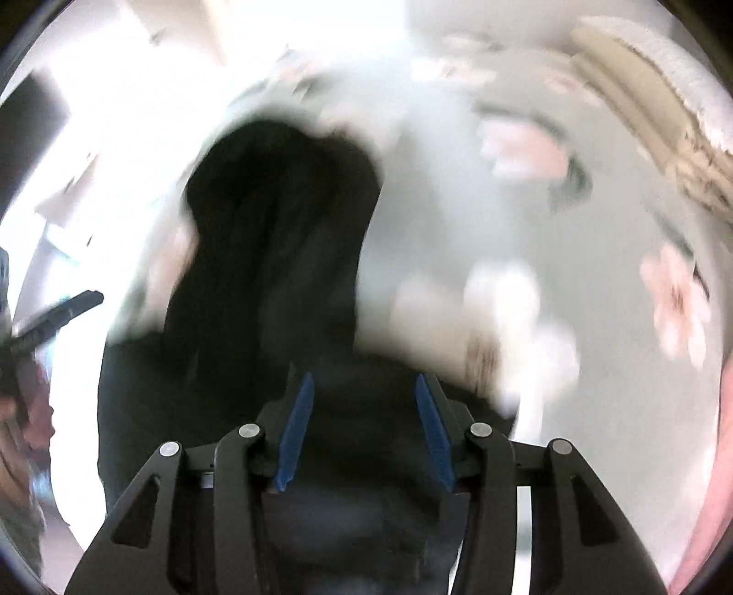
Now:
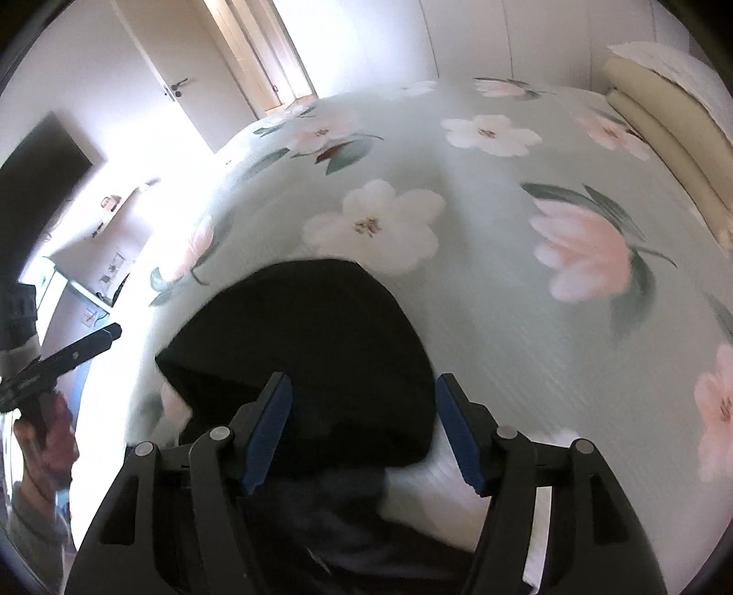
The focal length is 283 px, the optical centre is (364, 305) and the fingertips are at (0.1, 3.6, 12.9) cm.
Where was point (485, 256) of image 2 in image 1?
[436, 151]
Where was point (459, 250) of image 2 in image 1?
[414, 147]
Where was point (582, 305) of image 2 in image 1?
[522, 187]
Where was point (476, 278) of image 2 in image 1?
[428, 166]
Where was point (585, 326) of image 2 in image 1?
[525, 204]
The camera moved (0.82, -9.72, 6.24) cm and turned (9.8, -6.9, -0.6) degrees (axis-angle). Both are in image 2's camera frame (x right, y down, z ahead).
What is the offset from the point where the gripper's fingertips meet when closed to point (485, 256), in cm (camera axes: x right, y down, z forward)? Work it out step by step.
Match in image 1: (436, 151)
Lens distortion: too large to triangulate
Depth by eye ~ 29.7 cm
Right of the camera ~ 13.8 cm
Down from the camera ~ -5.6 cm
Offset = (right, down, depth) - fingertips = (13.8, -5.6, 29.7) - (0.1, 3.6, 12.9) = (13.7, -9.2, 16.8) cm
Between the fingers? no
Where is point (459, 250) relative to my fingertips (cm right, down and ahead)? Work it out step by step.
Match in image 1: (414, 147)
Lens distortion: too large to triangulate
Depth by eye ~ 31.2 cm
Right of the camera ~ 11.1 cm
Down from the camera ~ -6.5 cm
Offset = (right, down, depth) - fingertips = (11.1, -6.5, 31.2) - (0.1, 3.6, 12.9) = (11.0, -10.1, 18.3) cm
Between the fingers? no
